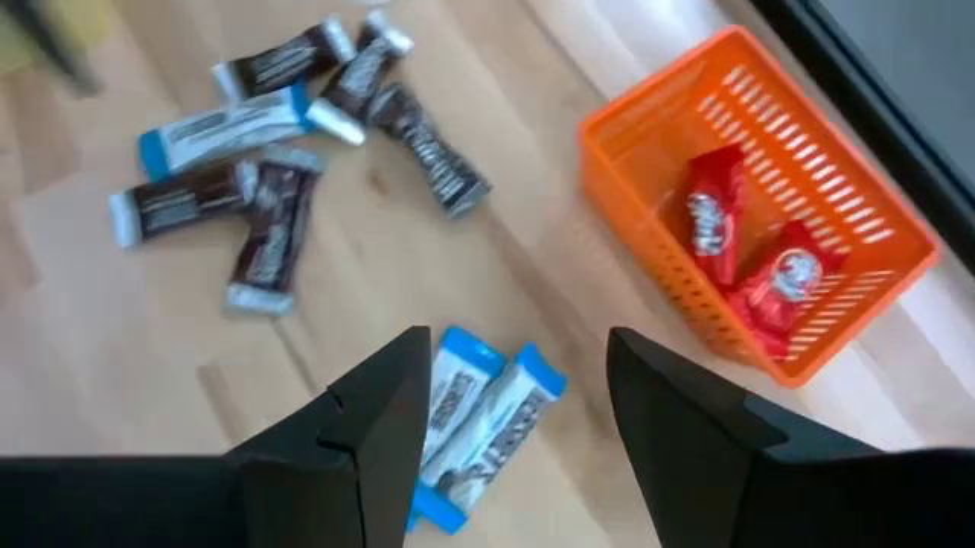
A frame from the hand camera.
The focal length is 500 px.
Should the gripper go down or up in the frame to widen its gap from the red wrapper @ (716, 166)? Down
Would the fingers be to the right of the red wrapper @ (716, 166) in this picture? No
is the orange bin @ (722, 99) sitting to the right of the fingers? Yes
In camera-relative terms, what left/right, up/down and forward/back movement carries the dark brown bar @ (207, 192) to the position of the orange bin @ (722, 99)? Right by 28.1 centimetres, up by 5.8 centimetres, forward by 2.6 centimetres
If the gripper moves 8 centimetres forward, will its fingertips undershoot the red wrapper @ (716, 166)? Yes
